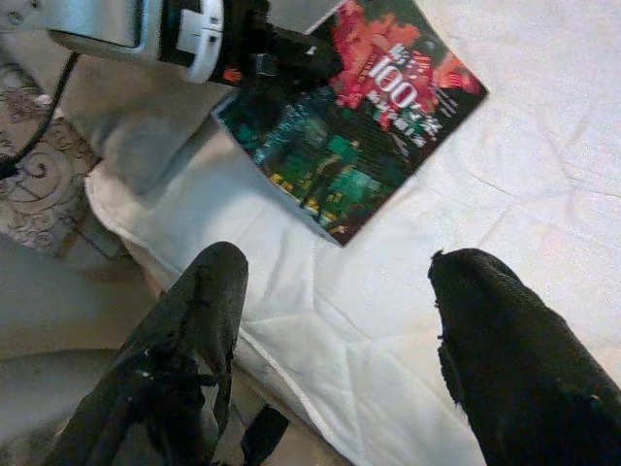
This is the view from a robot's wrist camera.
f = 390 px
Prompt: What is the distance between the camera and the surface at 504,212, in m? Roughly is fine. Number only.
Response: 0.27

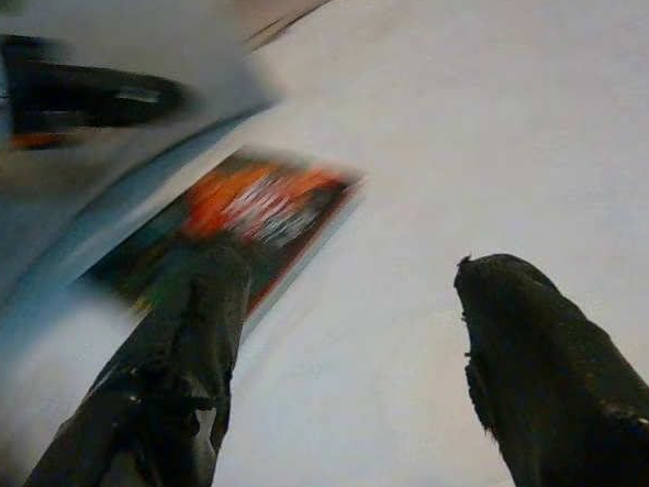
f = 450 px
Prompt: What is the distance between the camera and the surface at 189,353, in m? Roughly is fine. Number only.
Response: 0.07

